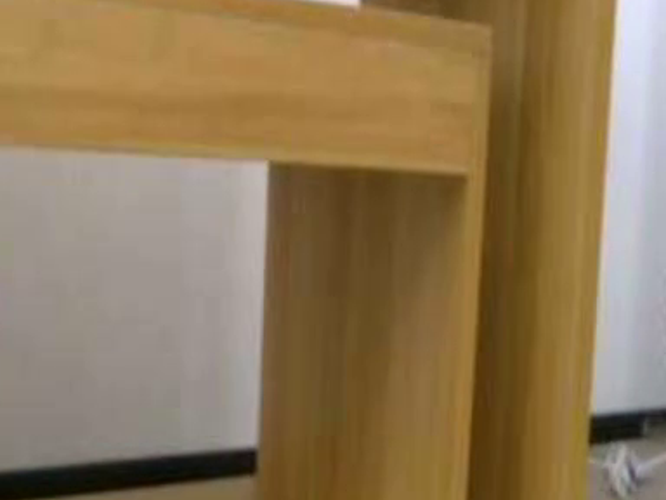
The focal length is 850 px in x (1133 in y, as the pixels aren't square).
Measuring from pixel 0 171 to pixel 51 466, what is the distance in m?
0.31

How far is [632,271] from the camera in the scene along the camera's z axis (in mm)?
1545

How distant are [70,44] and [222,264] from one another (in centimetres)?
72.5

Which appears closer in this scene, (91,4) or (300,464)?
(91,4)

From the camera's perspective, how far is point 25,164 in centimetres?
109.6

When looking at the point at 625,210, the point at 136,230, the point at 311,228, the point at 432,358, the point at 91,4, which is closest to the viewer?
the point at 91,4

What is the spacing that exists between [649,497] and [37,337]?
0.95 meters

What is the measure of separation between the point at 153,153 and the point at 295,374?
0.42 metres

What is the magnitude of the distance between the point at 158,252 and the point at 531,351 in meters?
0.61

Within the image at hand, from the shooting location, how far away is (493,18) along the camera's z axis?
819mm

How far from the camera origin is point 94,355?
3.815 feet

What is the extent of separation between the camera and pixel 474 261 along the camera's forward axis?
28.33 inches

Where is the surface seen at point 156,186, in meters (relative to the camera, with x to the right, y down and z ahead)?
(-0.252, -0.067, 1.183)

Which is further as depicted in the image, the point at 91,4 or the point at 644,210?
the point at 644,210

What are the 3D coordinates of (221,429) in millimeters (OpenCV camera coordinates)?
(-173, 204, 1267)

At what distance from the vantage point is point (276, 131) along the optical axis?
1.974 ft

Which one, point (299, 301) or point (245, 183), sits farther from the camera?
point (245, 183)

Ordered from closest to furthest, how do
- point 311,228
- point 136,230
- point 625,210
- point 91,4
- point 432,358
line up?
point 91,4
point 432,358
point 311,228
point 136,230
point 625,210

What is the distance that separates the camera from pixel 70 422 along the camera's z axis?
1155 millimetres

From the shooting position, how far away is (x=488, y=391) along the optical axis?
31.93 inches

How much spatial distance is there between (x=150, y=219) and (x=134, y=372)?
0.17m

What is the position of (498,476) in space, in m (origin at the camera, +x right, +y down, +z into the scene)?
(0.152, 0.159, 0.797)

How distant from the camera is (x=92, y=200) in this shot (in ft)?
3.75
